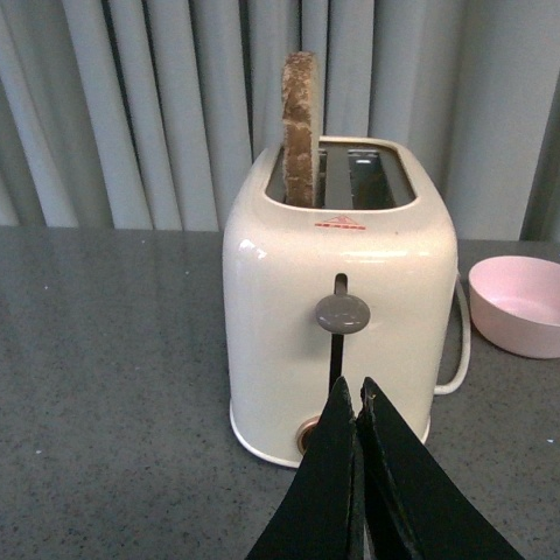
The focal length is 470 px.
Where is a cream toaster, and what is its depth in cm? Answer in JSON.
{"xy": [338, 288], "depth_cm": 20.5}
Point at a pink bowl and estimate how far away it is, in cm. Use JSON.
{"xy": [538, 308], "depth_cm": 44.5}
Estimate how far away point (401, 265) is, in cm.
21.0
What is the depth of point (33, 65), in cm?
50.0
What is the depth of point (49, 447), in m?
0.298
